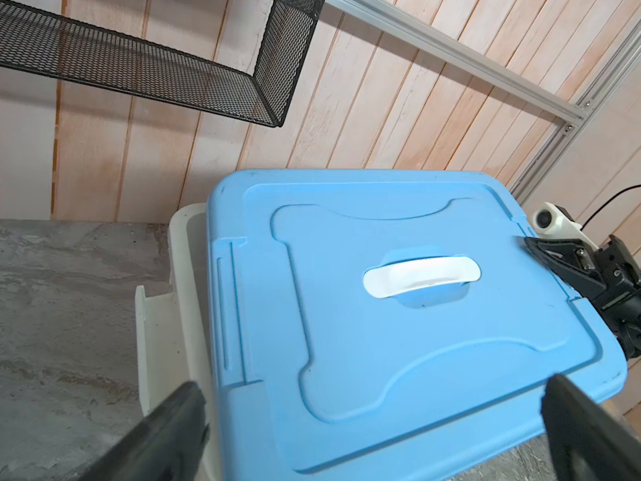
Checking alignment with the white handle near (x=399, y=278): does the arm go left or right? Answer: Right
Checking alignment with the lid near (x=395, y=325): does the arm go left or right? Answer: Right
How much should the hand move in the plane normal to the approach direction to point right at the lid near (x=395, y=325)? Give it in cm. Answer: Right by 2.0 cm / down by 11.5 cm
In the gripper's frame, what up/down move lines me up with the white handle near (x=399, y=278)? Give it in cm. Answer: Down by 10.5 cm
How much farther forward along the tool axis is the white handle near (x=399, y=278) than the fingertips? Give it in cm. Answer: 17.3 cm
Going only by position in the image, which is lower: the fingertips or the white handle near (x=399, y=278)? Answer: The fingertips
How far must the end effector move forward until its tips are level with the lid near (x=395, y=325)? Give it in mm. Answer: 136 mm
